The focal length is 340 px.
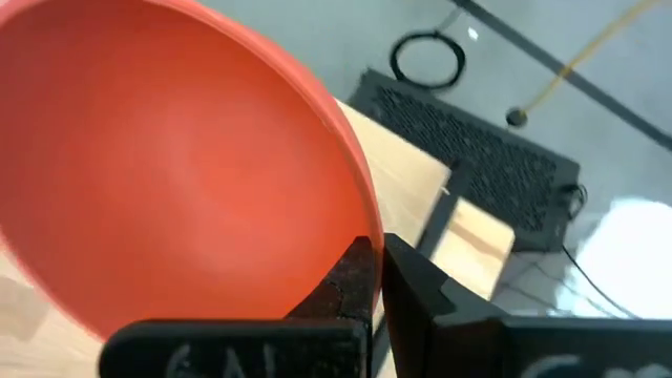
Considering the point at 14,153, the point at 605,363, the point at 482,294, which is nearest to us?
the point at 605,363

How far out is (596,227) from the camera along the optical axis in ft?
2.721

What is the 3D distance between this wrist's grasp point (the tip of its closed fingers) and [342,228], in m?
0.030

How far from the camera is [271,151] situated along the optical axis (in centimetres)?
14.5

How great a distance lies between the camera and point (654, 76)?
1.676m

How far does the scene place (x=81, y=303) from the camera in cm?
14.1

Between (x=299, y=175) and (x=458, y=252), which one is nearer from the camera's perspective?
(x=299, y=175)

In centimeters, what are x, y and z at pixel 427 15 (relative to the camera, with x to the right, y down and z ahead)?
(39.1, -75.9, 145.6)

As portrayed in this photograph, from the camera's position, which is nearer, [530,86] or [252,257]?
[252,257]

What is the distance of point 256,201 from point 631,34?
2.274 metres

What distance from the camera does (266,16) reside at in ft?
4.312

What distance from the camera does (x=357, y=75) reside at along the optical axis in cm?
136.1

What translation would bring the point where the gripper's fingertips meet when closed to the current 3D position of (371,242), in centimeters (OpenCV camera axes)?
(-0.1, -0.4, -1.1)

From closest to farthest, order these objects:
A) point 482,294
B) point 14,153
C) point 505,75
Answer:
point 14,153 → point 482,294 → point 505,75

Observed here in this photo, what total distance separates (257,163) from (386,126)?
2.141 feet

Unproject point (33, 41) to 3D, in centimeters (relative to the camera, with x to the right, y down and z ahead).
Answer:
(-9.6, -4.7, 10.7)

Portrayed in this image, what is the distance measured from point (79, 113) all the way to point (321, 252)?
0.364ft

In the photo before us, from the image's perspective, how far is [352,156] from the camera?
0.092 meters

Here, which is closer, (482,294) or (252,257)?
(252,257)

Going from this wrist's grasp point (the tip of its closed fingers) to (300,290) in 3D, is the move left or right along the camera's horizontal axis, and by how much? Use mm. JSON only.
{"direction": "left", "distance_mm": 26}

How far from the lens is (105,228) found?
15.0 centimetres

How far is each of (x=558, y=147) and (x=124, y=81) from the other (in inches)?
69.43

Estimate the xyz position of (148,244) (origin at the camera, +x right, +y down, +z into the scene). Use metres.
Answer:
(-0.087, 0.025, 0.156)

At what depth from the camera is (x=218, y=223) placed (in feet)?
0.528

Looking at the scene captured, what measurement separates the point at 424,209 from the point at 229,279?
19.6 centimetres

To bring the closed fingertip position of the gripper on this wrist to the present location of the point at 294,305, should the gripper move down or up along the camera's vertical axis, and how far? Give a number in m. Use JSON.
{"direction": "down", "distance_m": 0.031}

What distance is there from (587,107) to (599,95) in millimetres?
99
